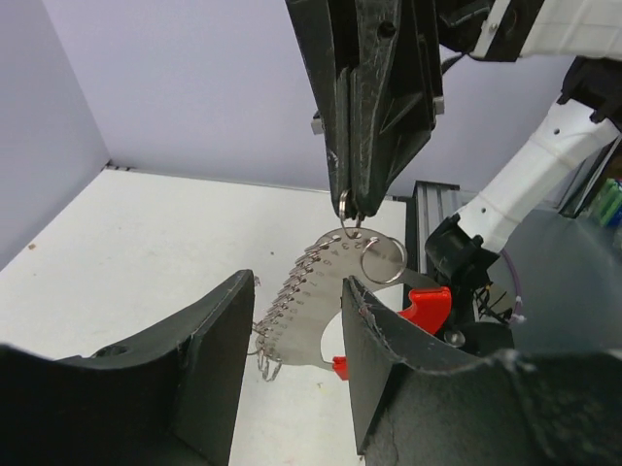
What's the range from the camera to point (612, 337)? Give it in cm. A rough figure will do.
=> 57 cm
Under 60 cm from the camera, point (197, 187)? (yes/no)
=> no
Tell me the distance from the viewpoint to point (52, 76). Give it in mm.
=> 743 mm
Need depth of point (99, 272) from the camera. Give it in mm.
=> 666 mm
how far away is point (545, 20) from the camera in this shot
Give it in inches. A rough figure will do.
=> 12 in
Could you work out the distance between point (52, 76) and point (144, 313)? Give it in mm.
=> 519 mm
